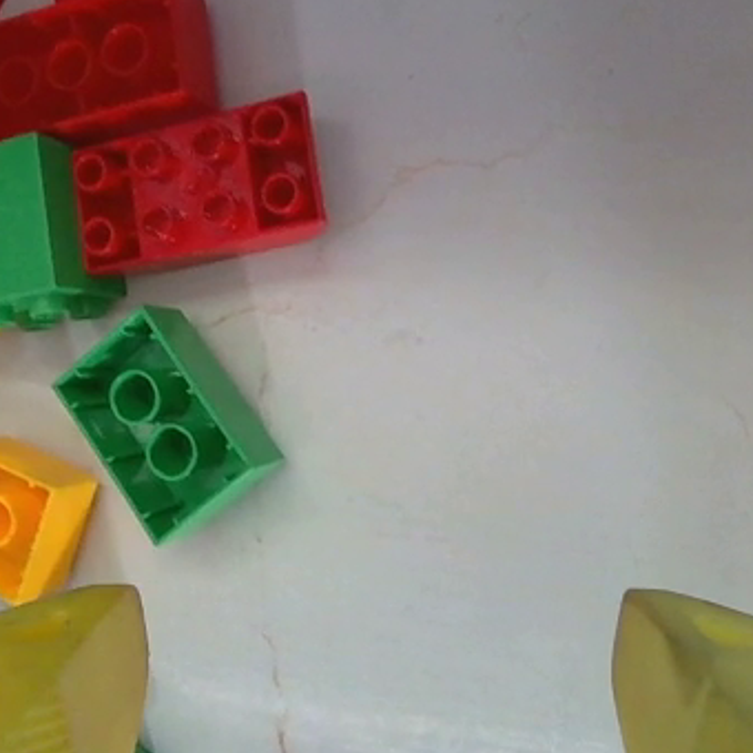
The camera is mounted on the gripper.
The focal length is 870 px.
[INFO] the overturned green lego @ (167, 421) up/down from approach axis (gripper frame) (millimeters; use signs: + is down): 41
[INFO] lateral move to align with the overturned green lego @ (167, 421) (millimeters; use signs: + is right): -50
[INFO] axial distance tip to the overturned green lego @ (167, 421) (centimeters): 10
